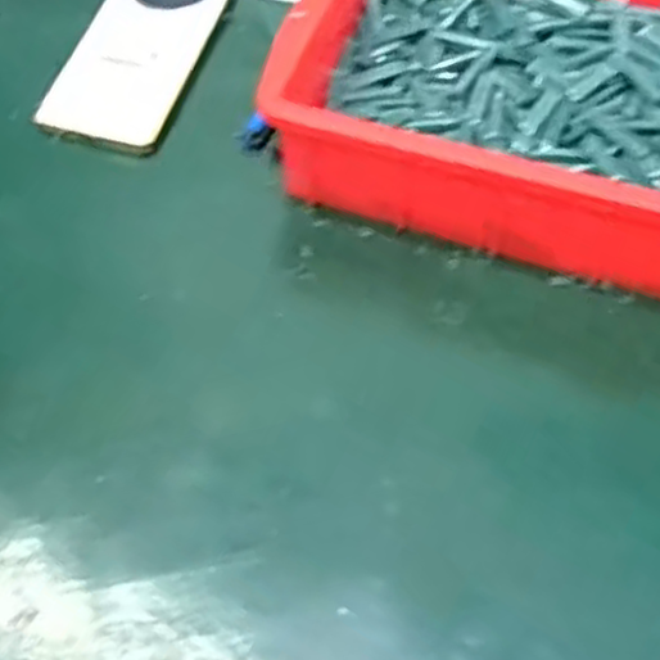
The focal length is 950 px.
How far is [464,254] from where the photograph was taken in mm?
479

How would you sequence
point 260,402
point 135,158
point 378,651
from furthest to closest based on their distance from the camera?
point 135,158
point 260,402
point 378,651

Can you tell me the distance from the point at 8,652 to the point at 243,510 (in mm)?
105

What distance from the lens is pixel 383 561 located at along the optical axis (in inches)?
15.52

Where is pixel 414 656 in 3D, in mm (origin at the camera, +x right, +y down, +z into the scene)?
(30, 119, 378)

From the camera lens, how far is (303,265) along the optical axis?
471mm

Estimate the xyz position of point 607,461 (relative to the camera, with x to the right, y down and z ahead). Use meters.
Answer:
(0.113, 0.052, 0.416)

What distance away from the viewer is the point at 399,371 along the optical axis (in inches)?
17.26

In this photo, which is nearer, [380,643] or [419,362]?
[380,643]

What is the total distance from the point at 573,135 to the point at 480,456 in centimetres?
18.0

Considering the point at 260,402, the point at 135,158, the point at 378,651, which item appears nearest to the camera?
the point at 378,651

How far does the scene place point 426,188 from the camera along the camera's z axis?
17.40 inches

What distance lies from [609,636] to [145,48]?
0.385 metres

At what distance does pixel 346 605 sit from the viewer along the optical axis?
386 mm

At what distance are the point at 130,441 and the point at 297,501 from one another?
0.080 meters

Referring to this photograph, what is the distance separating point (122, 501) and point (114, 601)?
4.2 centimetres

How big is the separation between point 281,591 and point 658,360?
19.4 centimetres

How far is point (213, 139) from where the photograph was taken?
51.9cm

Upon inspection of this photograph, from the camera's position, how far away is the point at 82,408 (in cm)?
43.3

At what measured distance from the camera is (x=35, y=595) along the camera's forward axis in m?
0.382

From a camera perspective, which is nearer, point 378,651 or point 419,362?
point 378,651

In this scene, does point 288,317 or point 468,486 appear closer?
point 468,486

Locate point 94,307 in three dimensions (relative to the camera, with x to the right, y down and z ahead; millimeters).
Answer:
(-115, -11, 456)
